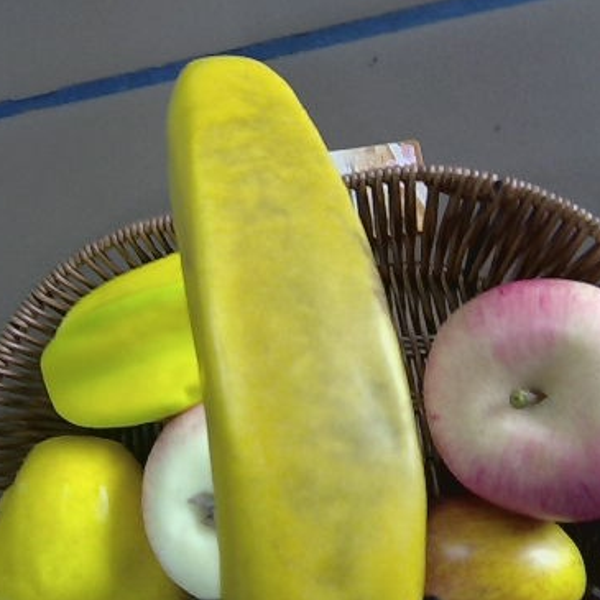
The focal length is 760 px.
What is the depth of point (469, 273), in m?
0.32
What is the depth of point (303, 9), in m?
0.38
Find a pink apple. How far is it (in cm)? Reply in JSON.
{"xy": [556, 403], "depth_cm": 24.2}
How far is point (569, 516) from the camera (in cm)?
24.5
